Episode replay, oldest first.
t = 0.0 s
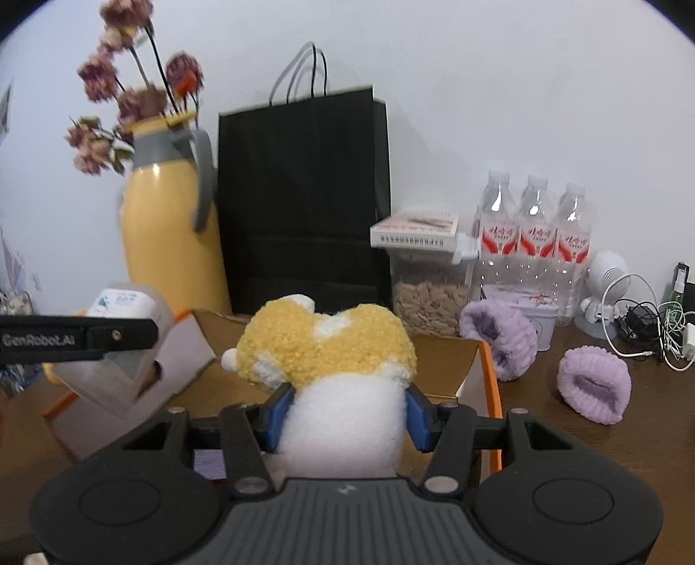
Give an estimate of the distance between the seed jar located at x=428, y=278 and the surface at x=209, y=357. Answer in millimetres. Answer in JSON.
{"estimate_mm": 286}
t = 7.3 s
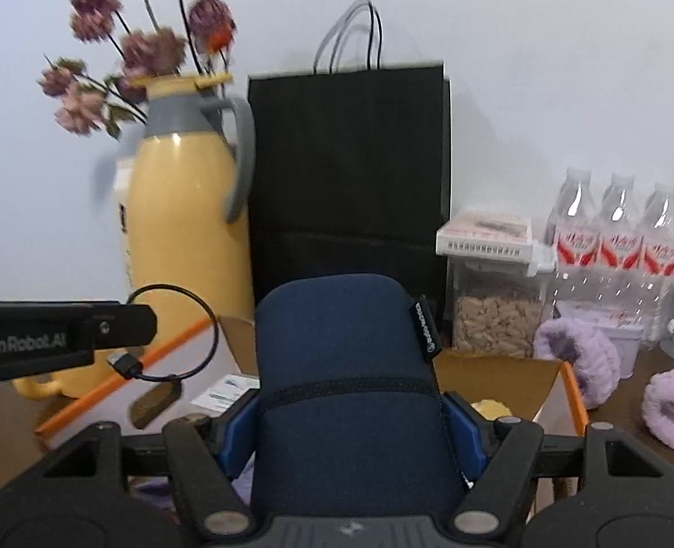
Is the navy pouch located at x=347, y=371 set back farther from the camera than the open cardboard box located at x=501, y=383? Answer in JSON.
{"estimate": false}
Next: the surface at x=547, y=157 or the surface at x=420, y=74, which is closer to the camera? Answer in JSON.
{"estimate": "surface at x=420, y=74"}
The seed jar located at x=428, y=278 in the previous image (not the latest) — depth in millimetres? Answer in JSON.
{"estimate_mm": 392}
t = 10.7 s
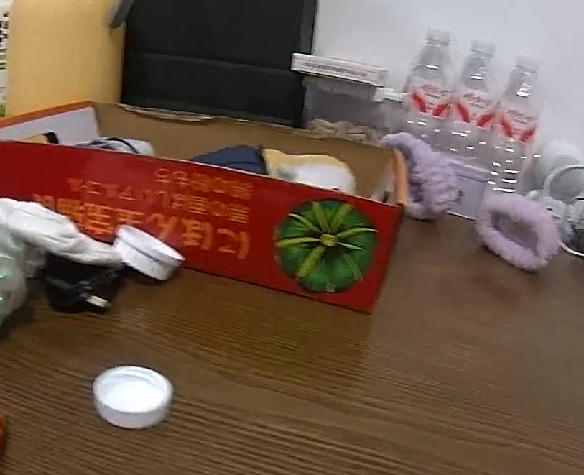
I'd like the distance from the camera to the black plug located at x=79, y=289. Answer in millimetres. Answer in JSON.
{"estimate_mm": 256}
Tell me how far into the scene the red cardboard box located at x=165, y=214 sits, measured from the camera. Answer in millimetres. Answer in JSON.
{"estimate_mm": 324}
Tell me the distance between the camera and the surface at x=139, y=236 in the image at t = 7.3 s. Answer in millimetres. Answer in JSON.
{"estimate_mm": 405}
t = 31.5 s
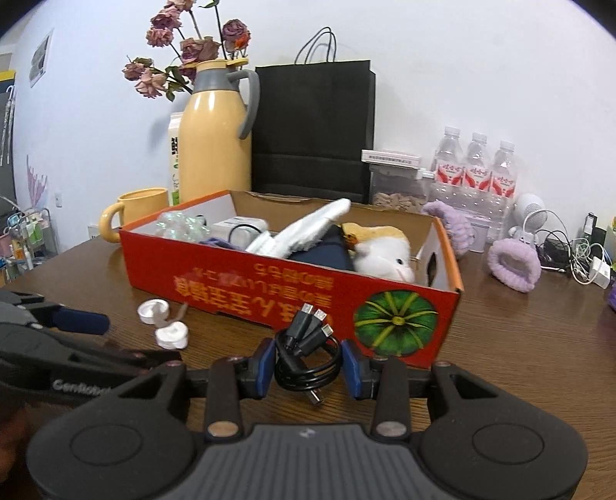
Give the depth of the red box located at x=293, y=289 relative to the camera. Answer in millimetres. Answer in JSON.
{"estimate_mm": 206}
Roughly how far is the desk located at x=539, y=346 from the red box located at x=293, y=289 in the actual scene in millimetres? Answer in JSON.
{"estimate_mm": 259}
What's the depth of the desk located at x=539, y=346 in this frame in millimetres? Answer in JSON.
{"estimate_mm": 219}
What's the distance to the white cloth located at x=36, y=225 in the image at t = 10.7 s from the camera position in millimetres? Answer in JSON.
{"estimate_mm": 243}
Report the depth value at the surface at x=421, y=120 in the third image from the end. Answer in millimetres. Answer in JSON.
{"estimate_mm": 420}
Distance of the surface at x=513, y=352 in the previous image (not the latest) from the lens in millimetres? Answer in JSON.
{"estimate_mm": 320}
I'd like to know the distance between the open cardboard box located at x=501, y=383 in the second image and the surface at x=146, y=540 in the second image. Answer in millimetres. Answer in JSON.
{"estimate_mm": 324}
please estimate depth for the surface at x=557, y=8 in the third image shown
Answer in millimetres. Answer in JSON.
{"estimate_mm": 645}
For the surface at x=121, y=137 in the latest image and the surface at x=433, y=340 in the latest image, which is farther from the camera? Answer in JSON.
{"estimate": "surface at x=121, y=137 in the latest image"}
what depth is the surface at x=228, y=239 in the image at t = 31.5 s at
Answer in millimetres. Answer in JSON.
{"estimate_mm": 315}
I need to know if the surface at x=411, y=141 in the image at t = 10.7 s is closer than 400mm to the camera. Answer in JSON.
{"estimate": false}
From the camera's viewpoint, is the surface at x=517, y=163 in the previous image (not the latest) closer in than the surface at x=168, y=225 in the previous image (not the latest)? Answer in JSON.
{"estimate": false}
